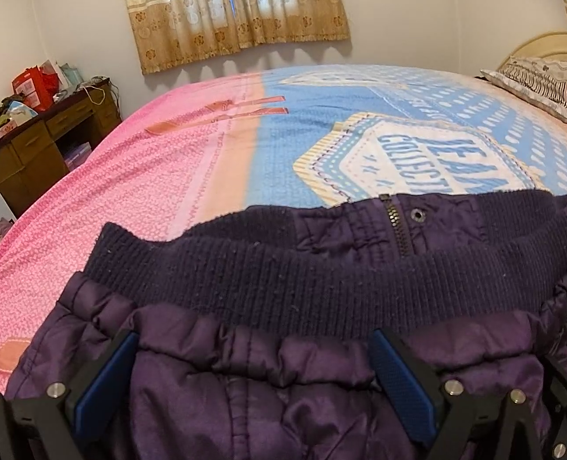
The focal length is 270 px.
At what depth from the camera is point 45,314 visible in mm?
155

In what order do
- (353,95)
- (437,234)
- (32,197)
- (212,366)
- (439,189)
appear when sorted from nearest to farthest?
(212,366), (437,234), (439,189), (353,95), (32,197)

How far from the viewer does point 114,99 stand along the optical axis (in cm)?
162.8

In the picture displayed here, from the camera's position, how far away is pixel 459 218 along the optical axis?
13.9 cm

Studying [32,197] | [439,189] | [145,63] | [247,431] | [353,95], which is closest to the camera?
[247,431]

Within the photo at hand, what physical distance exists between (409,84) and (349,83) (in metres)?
0.193

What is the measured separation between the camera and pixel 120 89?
160.0cm

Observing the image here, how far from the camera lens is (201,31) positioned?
139.3 centimetres

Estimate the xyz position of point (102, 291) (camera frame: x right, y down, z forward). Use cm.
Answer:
(-8.9, 2.9, 11.0)

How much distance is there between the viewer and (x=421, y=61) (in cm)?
158.1

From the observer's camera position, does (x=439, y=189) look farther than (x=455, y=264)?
Yes

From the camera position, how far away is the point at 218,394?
0.267 ft

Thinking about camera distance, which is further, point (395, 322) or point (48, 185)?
point (48, 185)

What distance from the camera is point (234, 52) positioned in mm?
1525

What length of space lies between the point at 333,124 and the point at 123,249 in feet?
1.086

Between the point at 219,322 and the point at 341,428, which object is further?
the point at 219,322

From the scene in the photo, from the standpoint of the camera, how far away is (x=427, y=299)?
112 mm

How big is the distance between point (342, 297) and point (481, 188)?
0.233 metres

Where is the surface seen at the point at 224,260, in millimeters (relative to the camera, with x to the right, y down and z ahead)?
(-25, 13, 115)

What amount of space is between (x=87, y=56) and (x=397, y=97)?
218.3cm

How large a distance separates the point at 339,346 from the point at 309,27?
6.411ft

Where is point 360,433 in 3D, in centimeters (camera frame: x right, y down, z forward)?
(2.9, 6.9, 7.2)

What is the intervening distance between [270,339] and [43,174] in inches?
60.24
